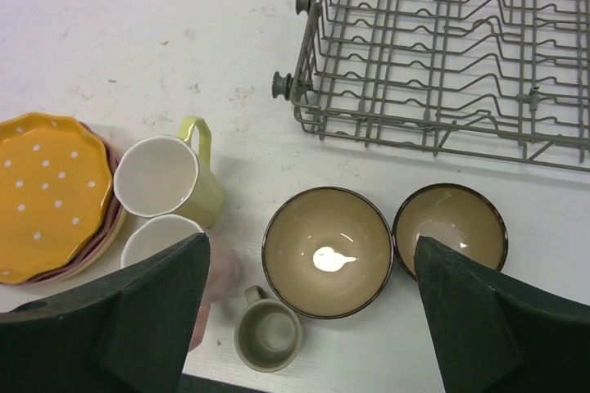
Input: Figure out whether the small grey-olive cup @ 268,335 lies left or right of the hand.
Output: Left for the small grey-olive cup @ 268,335.
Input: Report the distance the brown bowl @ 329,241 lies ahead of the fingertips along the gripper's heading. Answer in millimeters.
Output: Around 139 mm to go.
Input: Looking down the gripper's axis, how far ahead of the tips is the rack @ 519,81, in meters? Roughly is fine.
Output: That'd be 0.33 m.
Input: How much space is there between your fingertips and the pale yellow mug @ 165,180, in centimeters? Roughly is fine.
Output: I estimate 27 cm.
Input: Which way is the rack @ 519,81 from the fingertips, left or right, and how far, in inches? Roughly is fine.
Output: About 11 in right.
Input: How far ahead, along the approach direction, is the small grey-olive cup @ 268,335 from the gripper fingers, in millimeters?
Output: Something like 51 mm.
